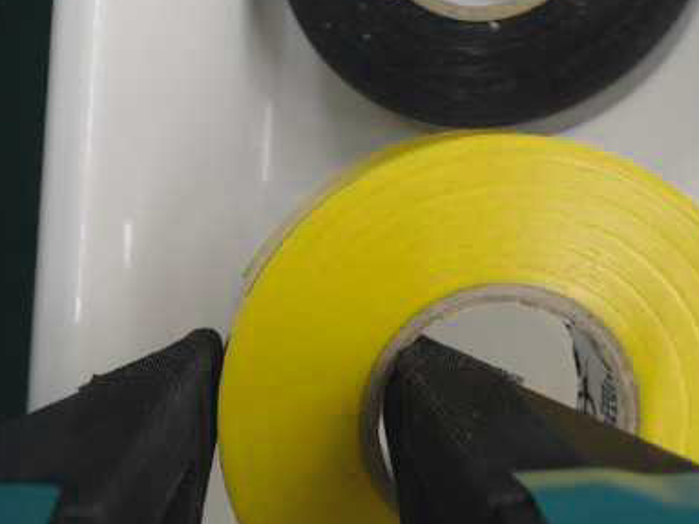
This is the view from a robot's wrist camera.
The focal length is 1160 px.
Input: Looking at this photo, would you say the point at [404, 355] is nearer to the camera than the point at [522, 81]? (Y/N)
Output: Y
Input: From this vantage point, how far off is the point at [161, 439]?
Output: 118 millimetres
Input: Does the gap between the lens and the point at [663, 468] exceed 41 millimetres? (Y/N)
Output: Y
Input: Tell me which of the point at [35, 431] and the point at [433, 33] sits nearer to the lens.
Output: The point at [35, 431]
